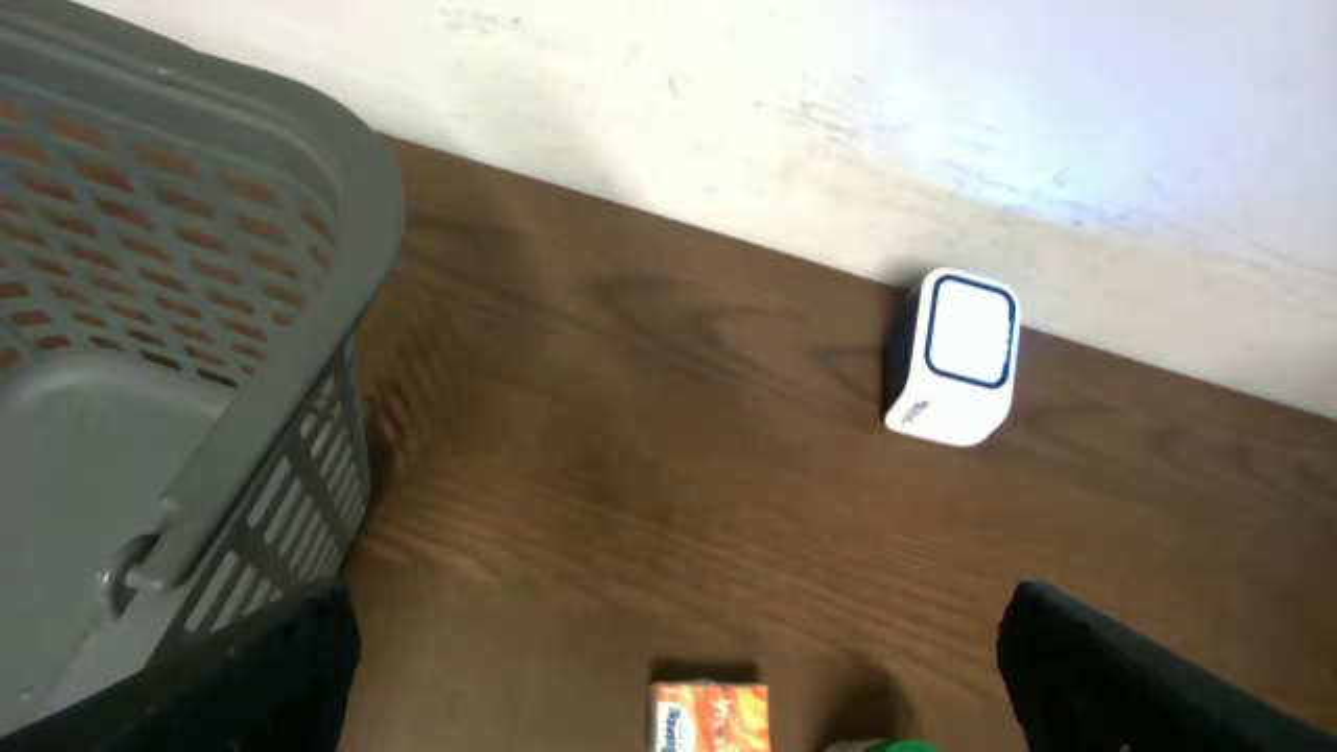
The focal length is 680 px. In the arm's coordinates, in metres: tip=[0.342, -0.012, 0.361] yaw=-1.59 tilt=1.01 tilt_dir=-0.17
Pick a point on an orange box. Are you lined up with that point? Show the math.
Orange box: pixel (713, 717)
Spot straight below the gripper: (526, 741)
Offset right in the image ≈ 0.107 m
Offset up in the image ≈ 0.014 m
Image right, in the arm's axes = (cos(yaw), sin(yaw)) = (cos(-1.59), sin(-1.59)) = (-0.019, -1.000)
Image up, in the arm's axes = (-sin(yaw), cos(yaw)) = (1.000, -0.019)
Move = offset right × image right + offset up × image up = 0.107 × (-0.019, -1.000) + 0.014 × (1.000, -0.019) = (0.012, -0.107) m
Goal = tip + move = (0.342, -0.012) + (0.012, -0.107) = (0.354, -0.119) m
Length of the move = √(0.012² + (-0.107)²) = 0.108 m
Lined up (within 0.02 m)? 0.108 ≥ 0.02, so no
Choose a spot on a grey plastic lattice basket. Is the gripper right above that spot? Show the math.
Grey plastic lattice basket: pixel (201, 205)
Spot straight below the gripper: (526, 741)
Offset right in the image ≈ -0.185 m
Offset up in the image ≈ 0.209 m
Image right, in the arm's axes = (cos(yaw), sin(yaw)) = (cos(-1.59), sin(-1.59)) = (-0.019, -1.000)
Image up, in the arm's axes = (-sin(yaw), cos(yaw)) = (1.000, -0.019)
Move = offset right × image right + offset up × image up = -0.185 × (-0.019, -1.000) + 0.209 × (1.000, -0.019) = (0.213, 0.181) m
Goal = tip + move = (0.342, -0.012) + (0.213, 0.181) = (0.555, 0.169) m
Length of the move = √(0.213² + 0.181²) = 0.280 m
Lined up (within 0.02 m)? 0.280 ≥ 0.02, so no
